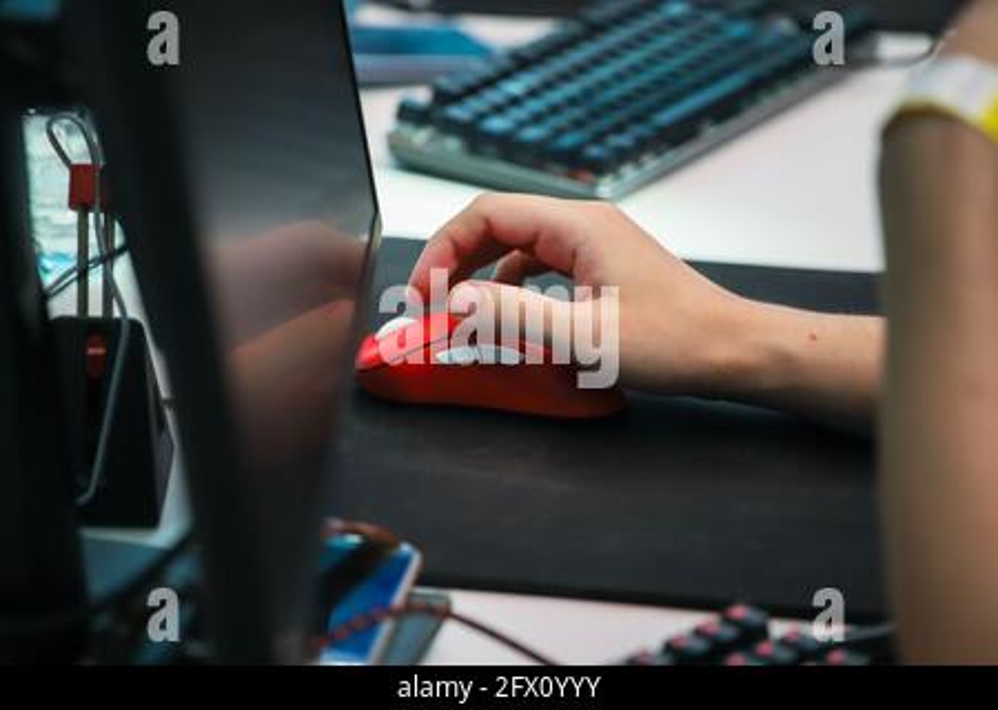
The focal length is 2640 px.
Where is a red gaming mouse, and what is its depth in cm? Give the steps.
Location: (473, 373)
Edges: (360, 351), (624, 402)
Apparent size = sqrt((624 - 360)^2 + (402 - 351)^2) = 269 px
Physical size: about 12.5 cm
Distance = focal length * physical size / apparent size = 2640 * 12.5 / 269 = 122.7 cm
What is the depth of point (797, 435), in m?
1.22
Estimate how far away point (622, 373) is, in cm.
123.2
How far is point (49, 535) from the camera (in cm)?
98.0
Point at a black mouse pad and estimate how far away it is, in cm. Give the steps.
Location: (626, 484)
Edges: (338, 475), (870, 493)
Apparent size = sqrt((870 - 338)^2 + (493 - 475)^2) = 532 px
Physical size: about 23.3 cm
Distance = focal length * physical size / apparent size = 2640 * 23.3 / 532 = 115.6 cm
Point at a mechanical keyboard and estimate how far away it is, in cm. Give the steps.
Location: (766, 646)
Edges: (626, 657), (890, 644)
Apparent size = sqrt((890 - 626)^2 + (657 - 644)^2) = 264 px
Physical size: about 10.3 cm
Distance = focal length * physical size / apparent size = 2640 * 10.3 / 264 = 103.0 cm
